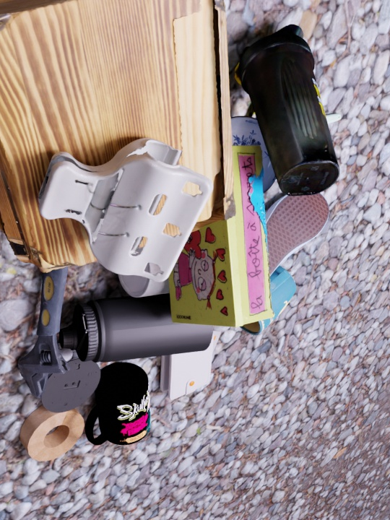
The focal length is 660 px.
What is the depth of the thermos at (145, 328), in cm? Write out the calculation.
Edges: (59, 339), (212, 327)
Physical size across the view ≈ 21.1 cm
Size in pixels = √((212 − 59)² + (339 − 327)²) = 153 px
Distance = focal length × physical size ÷ size in pixels = 660 × 21.1 ÷ 153 = 91.0 cm
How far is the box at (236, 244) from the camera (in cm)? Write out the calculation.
Edges: (233, 146), (247, 324)
Physical size across the view ≈ 22.5 cm
Size in pixels = √((247 − 233)² + (324 − 146)²) = 179 px
Distance = focal length × physical size ÷ size in pixels = 660 × 22.5 ÷ 179 = 83.0 cm
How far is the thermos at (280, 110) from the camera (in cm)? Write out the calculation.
Edges: (263, 37), (323, 191)
Physical size across the view ≈ 20.2 cm
Size in pixels = √((323 − 263)² + (191 − 37)²) = 165 px
Distance = focal length × physical size ÷ size in pixels = 660 × 20.2 ÷ 165 = 80.8 cm
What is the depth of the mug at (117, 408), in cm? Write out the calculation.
Edges: (117, 362), (117, 444)
Physical size across the view ≈ 12.5 cm
Size in pixels = 444 − 362 = 82 px
Distance = focal length × physical size ÷ size in pixels = 660 × 12.5 ÷ 82 = 100.6 cm
